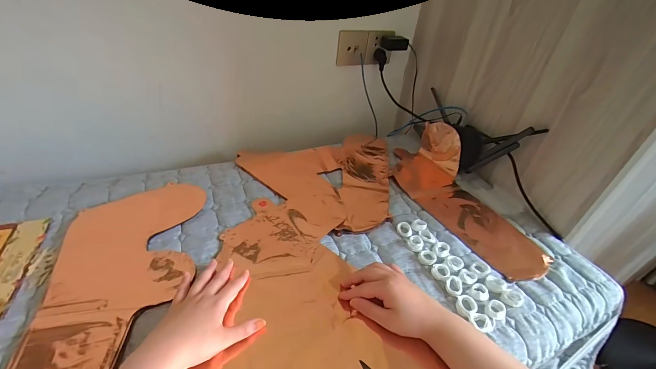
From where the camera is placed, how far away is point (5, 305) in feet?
1.389

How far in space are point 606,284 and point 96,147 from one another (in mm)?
1067

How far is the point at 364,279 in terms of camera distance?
467mm

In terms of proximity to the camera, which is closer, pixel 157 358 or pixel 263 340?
pixel 157 358

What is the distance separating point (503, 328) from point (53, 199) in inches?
32.94

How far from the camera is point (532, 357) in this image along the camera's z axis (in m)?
0.442

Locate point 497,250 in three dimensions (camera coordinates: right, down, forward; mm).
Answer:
(328, 129, 585)

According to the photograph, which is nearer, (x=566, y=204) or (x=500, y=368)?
(x=500, y=368)

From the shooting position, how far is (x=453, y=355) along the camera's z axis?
382mm

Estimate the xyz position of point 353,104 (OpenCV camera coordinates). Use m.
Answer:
(0.073, -0.233, 0.874)

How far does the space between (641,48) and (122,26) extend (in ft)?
3.127

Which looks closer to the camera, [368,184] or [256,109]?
[368,184]

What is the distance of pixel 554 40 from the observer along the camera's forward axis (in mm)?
545

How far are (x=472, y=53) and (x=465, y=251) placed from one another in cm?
46.2

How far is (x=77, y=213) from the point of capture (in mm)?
559

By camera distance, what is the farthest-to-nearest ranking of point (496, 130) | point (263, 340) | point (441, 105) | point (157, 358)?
point (441, 105) > point (496, 130) > point (263, 340) > point (157, 358)

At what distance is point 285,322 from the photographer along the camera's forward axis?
0.438 meters

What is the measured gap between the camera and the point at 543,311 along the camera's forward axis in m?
0.474

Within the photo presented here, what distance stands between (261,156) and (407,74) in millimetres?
514

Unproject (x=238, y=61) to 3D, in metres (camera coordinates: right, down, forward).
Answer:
(-0.243, -0.334, 0.817)

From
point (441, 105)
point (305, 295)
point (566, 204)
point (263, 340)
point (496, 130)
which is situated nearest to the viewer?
point (263, 340)

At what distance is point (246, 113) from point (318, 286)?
0.571m

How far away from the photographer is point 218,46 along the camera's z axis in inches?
30.94
